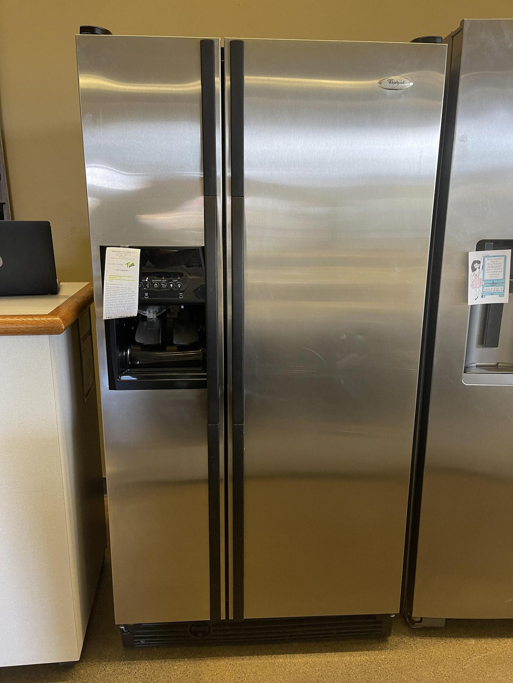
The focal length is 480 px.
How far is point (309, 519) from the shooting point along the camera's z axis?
5.03 ft

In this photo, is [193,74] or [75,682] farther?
[75,682]

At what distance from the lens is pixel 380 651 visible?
1.67 meters

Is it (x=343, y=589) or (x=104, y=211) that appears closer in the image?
(x=104, y=211)

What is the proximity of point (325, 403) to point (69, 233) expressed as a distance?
1441 millimetres

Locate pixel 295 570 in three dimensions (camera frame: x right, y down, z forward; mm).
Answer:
(129, 759, 1577)

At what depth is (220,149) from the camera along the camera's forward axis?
1.26m

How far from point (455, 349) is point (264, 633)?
3.83ft

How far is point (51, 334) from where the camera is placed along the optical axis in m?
1.25

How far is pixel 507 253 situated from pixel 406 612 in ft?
4.32

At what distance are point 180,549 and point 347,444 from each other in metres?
0.63

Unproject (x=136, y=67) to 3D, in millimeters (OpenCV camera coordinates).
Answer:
(-301, -689, 1199)

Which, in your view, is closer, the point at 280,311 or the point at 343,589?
the point at 280,311

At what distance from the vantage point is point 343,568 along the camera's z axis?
159 cm

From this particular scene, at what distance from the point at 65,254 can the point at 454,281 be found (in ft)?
5.46

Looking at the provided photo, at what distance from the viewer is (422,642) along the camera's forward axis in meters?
1.71

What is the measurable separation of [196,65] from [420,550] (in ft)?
5.32

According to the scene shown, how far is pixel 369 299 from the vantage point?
1380 millimetres

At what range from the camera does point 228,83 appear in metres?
1.22

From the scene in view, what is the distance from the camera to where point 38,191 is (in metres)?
2.10

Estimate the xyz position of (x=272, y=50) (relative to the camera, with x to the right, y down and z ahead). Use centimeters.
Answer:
(4, -74, 121)
